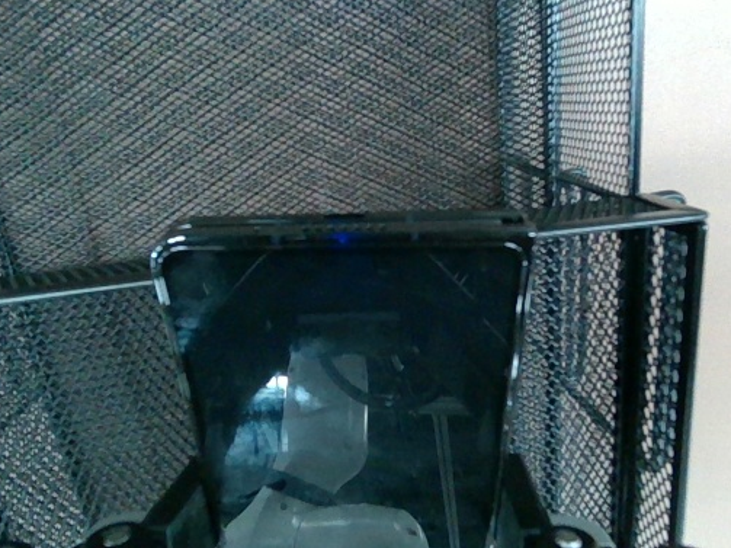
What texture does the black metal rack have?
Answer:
A fine, open wire mesh
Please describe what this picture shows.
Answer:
A dark, glossy rectangular object with rounded corners is held at the lower centre in front of a black wire-mesh rack or organiser, with a pale surface visible at the right.
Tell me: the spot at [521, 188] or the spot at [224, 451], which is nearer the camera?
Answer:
The spot at [224, 451].
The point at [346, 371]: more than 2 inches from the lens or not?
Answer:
Yes.
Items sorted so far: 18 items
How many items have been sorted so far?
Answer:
So far, 18 items have been sorted.
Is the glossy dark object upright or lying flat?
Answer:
The glossy dark object appears to be upright.
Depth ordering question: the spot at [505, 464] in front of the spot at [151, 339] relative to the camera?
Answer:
Yes.
